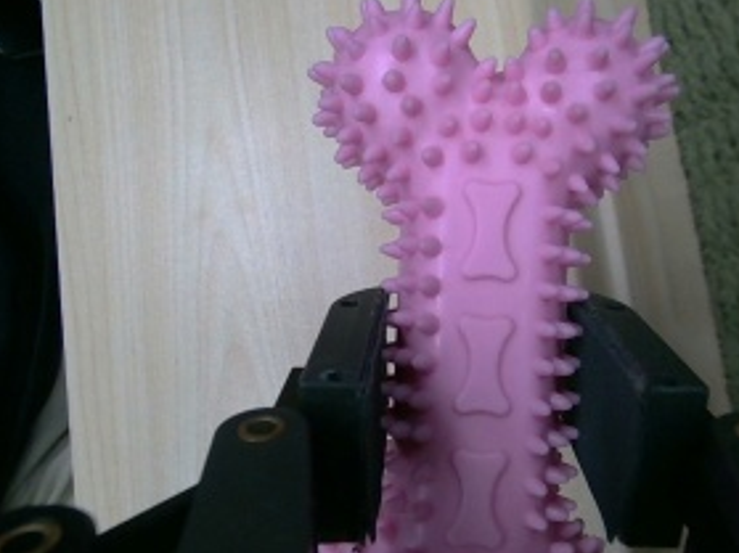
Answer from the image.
Question: Along the viewing direction, how far away is the point at [99, 297]?
Answer: 0.234m

Question: For the log: distance between the point at [382, 85] and the point at [658, 149]?
Answer: 0.164m

Question: how much farther is the point at [30, 268] compared to the toy near [488, 226]
Answer: 0.242m

Question: how far the point at [353, 191] from the toy near [488, 226]
Answer: 0.152m

Question: Which is further into the scene, the point at [658, 149] or the point at [626, 467]?
Answer: the point at [658, 149]

Question: Check which of the point at [353, 191] and the point at [382, 85] is farther from the camera.
Answer: the point at [353, 191]

Question: Give me the range from the camera to the point at [210, 244].
Answer: 0.228m

